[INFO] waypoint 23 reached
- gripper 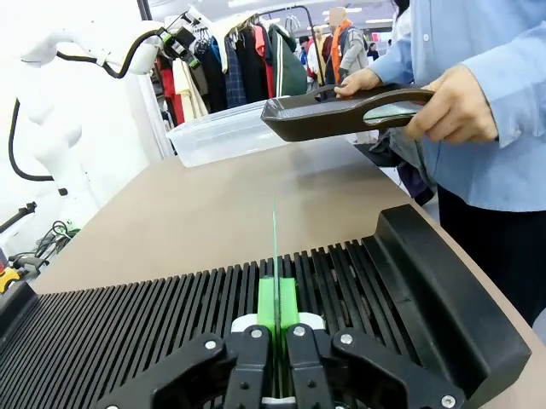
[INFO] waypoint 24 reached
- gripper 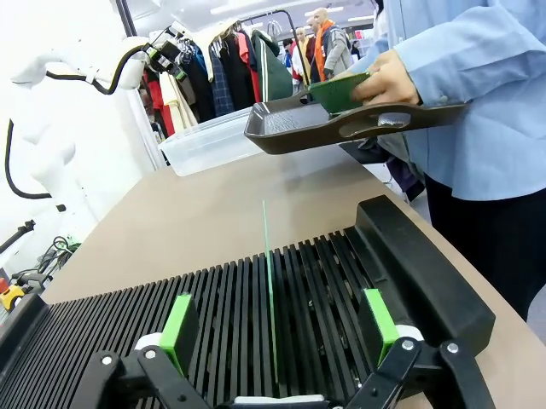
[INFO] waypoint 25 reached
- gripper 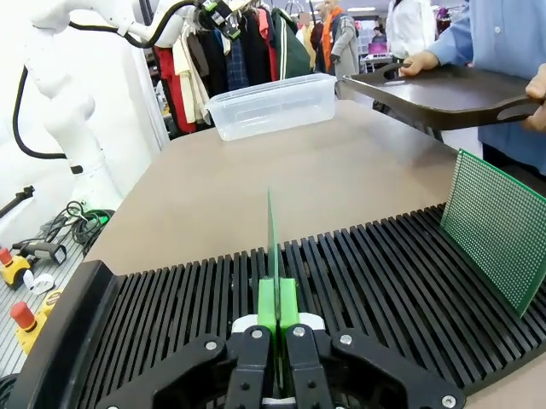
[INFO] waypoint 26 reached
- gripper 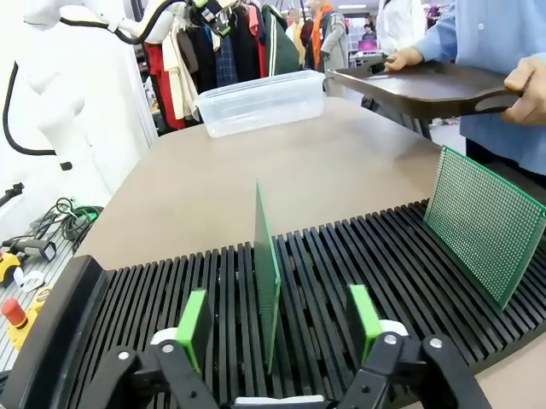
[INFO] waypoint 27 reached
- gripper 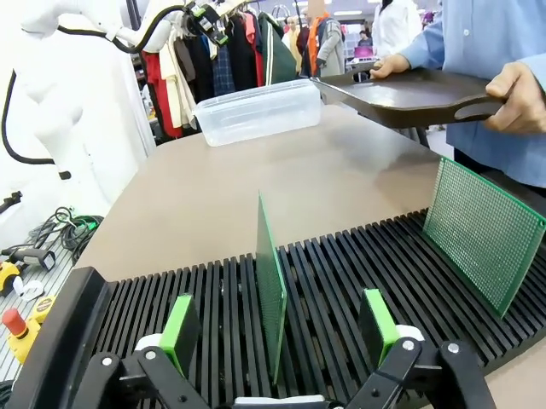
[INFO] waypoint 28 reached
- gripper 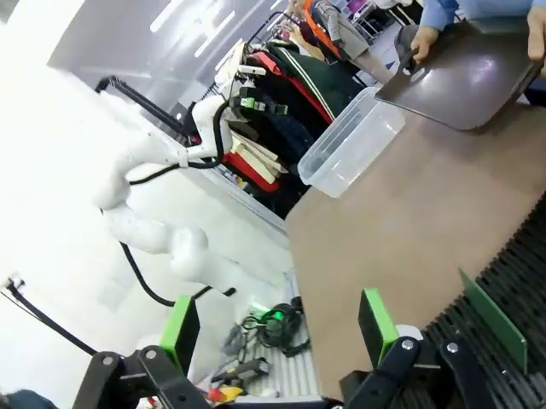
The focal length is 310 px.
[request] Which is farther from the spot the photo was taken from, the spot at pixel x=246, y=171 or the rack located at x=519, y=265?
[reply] My answer is the spot at pixel x=246, y=171.
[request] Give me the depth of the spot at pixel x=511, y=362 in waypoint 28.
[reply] Around 20.4 centimetres.
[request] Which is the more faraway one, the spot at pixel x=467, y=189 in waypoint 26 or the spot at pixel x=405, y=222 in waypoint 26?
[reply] The spot at pixel x=405, y=222 in waypoint 26 lies farther out.
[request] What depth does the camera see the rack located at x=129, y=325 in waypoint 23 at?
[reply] Close to 23.1 centimetres.
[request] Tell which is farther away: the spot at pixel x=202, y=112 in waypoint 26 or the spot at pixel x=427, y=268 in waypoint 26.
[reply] That would be the spot at pixel x=202, y=112 in waypoint 26.
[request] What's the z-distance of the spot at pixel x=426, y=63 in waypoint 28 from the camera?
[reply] Looks like 58.9 centimetres.
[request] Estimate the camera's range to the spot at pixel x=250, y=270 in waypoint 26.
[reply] It's about 24.7 centimetres away.
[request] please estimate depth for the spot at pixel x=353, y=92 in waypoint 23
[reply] Looks like 58.9 centimetres.
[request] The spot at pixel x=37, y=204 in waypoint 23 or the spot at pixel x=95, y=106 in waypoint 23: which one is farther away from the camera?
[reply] The spot at pixel x=95, y=106 in waypoint 23 is deeper.
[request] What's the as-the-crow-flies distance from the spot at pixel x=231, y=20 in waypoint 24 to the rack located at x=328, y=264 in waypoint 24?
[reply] roughly 204.7 centimetres
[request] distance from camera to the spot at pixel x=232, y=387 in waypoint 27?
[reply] Depth: 16.4 centimetres.
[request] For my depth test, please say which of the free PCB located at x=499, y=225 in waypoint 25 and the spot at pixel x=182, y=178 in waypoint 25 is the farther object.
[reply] Probably the spot at pixel x=182, y=178 in waypoint 25.
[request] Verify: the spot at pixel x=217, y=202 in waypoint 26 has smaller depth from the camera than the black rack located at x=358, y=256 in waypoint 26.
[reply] No
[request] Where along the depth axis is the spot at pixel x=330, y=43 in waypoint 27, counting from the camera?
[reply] Maybe 281.6 centimetres.
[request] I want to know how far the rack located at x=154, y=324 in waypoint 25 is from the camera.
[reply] The camera is 21.8 centimetres from the rack located at x=154, y=324 in waypoint 25.
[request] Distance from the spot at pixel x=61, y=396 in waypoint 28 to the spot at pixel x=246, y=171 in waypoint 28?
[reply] approx 184.8 centimetres
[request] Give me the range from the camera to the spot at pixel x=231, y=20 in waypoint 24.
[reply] It's 178.5 centimetres away.
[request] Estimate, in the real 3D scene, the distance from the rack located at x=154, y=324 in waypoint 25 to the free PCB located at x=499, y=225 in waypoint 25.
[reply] They're about 26.8 centimetres apart.
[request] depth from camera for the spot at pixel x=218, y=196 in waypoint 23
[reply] About 52.5 centimetres from the camera.
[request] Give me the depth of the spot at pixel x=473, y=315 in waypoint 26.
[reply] Depth: 16.4 centimetres.
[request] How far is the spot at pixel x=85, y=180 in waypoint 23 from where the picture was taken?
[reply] I'd estimate 86.9 centimetres.
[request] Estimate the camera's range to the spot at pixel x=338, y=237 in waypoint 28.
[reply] 69.2 centimetres or so.
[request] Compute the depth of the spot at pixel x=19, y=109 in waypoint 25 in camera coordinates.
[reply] 67.3 centimetres or so.
